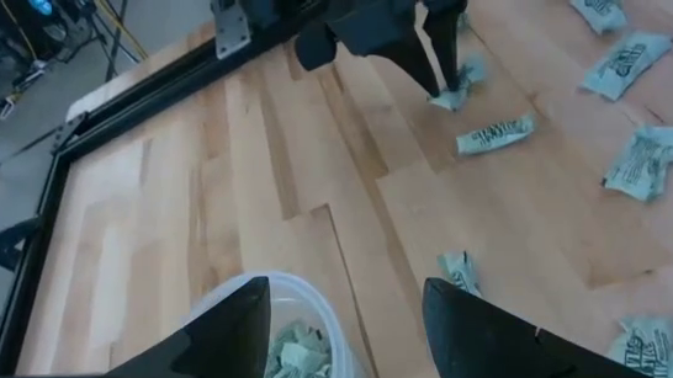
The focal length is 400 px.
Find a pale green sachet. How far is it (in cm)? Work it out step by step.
Pixel: (641, 48)
Edges: (594, 92), (657, 33)
Size in pixels = sqrt((657 - 594)^2 + (92 - 33)^2) = 86 px
Real size: about 6.0 cm
Distance from the camera = focal length * real size / size in pixels = 400 * 6.0 / 86 = 27.9 cm
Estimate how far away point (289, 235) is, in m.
0.338
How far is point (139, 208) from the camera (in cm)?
45.2
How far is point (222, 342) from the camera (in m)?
0.068
